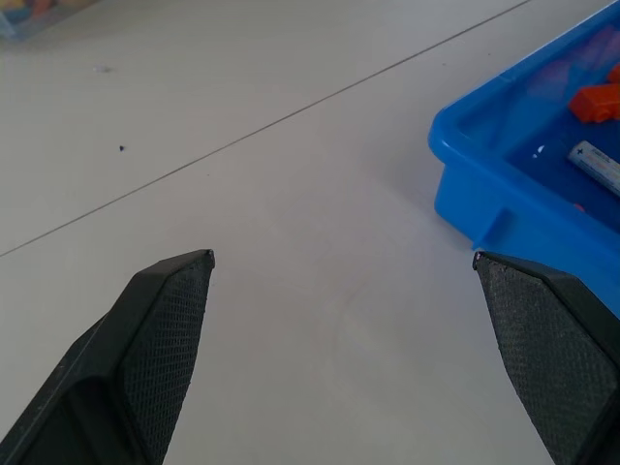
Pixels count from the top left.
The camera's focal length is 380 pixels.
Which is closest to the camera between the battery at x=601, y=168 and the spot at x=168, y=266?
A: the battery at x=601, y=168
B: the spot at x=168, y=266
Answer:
B
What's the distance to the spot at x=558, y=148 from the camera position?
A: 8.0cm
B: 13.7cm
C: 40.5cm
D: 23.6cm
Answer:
D
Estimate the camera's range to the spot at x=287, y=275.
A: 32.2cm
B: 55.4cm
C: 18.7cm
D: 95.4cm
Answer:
C
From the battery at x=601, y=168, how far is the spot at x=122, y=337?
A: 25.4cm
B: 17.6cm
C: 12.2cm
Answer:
A
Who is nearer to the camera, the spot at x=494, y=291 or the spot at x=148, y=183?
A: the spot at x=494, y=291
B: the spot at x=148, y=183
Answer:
A
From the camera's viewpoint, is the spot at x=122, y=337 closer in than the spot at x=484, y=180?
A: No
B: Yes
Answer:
B
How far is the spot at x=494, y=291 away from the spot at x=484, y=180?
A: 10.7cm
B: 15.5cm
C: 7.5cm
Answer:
C
